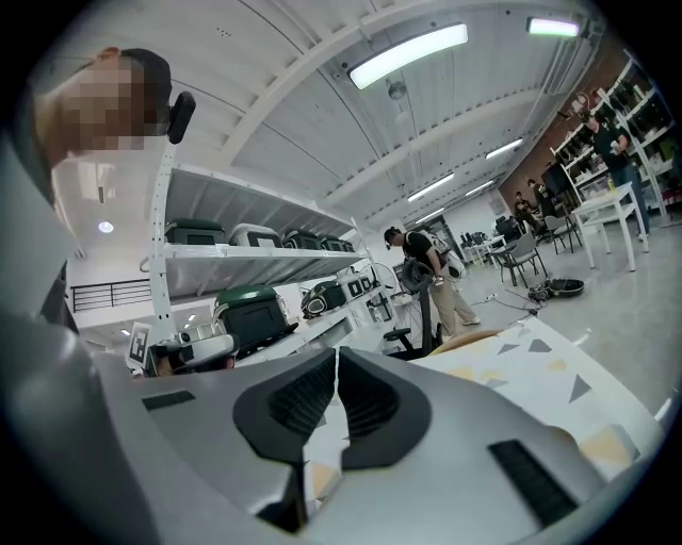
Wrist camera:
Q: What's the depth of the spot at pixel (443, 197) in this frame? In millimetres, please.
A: 4391 mm
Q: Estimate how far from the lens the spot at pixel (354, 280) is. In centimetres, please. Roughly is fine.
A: 163 cm
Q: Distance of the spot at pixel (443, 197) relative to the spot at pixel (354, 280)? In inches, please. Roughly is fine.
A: 189 in
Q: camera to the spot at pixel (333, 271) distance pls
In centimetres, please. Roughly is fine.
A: 208 cm
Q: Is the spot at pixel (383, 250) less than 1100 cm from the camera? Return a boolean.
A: true
